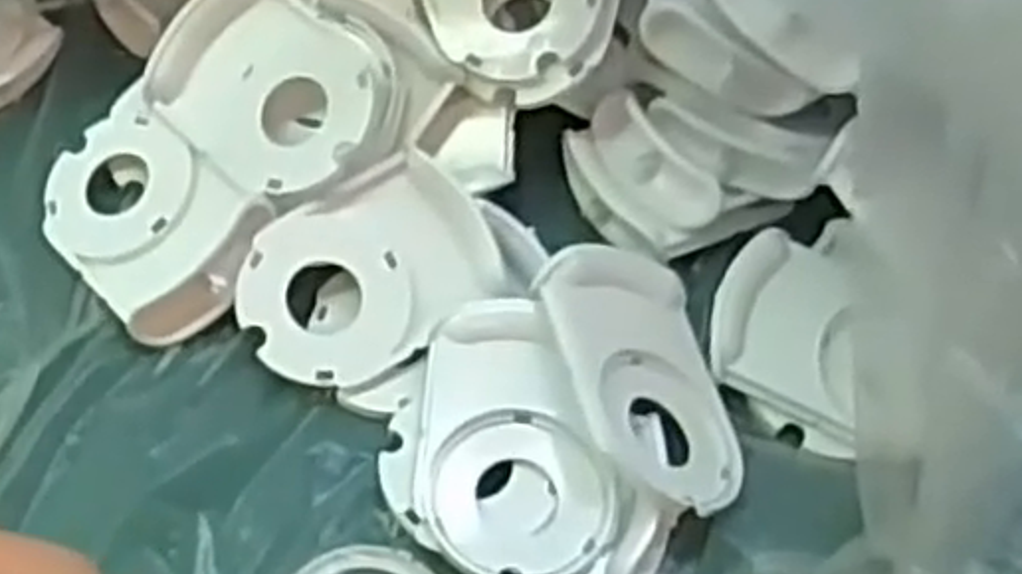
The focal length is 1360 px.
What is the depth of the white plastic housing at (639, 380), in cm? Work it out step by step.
Edge pixels: (592, 244), (699, 515)
Physical span ≈ 8.6 cm
Span in pixels = √((699 - 592)² + (515 - 244)²) = 291 px
Distance = focal length × physical span / span in pixels = 1360 × 8.6 / 291 = 40.2 cm
